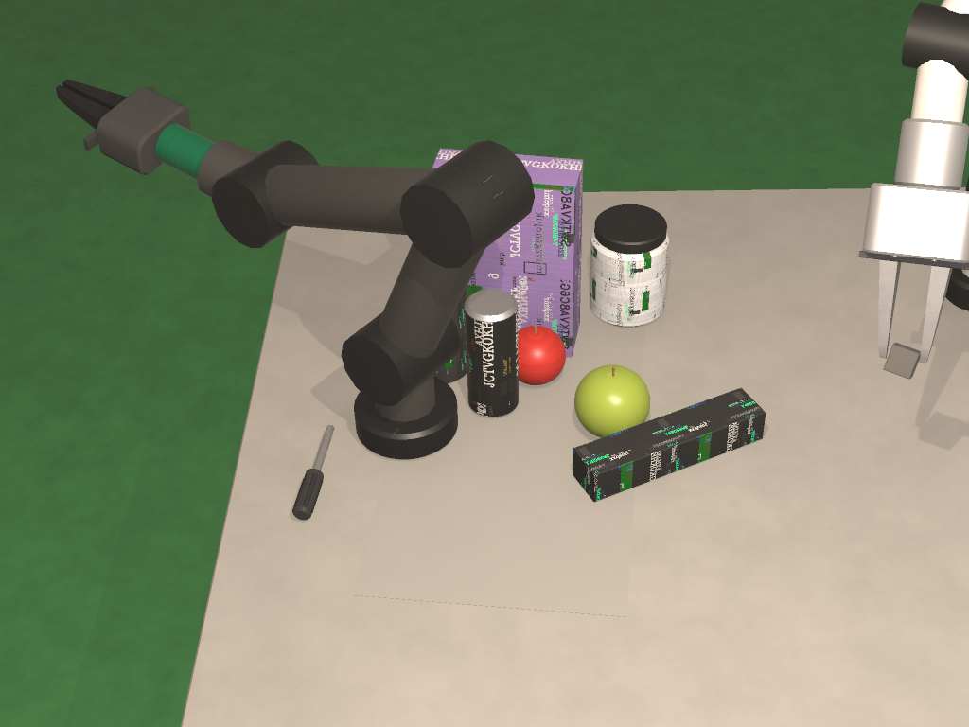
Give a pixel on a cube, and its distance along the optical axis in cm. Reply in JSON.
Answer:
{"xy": [902, 361], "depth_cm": 130.4}

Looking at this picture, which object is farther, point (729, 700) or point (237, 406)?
point (237, 406)

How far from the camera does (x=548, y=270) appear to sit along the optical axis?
1.511 m

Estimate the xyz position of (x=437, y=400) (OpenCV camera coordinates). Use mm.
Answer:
(-48, 38, 1478)

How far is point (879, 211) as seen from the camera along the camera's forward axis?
4.216ft

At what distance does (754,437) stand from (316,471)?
44.2 centimetres

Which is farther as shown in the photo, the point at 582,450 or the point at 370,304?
the point at 370,304

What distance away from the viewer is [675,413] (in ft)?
4.761

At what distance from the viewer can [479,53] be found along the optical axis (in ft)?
12.329

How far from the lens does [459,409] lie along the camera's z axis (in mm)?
1520

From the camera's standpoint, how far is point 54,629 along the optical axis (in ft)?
7.551

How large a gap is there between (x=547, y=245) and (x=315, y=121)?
2.125 metres

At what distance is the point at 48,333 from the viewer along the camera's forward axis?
2892mm

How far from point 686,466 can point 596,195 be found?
1.647 ft

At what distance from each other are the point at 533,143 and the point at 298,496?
2.128 m

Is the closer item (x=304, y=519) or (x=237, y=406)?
(x=304, y=519)

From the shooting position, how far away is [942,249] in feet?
4.156

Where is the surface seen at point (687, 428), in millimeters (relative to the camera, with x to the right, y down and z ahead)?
(201, 64, 1433)

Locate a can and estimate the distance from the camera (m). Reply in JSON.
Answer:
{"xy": [492, 352], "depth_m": 1.448}
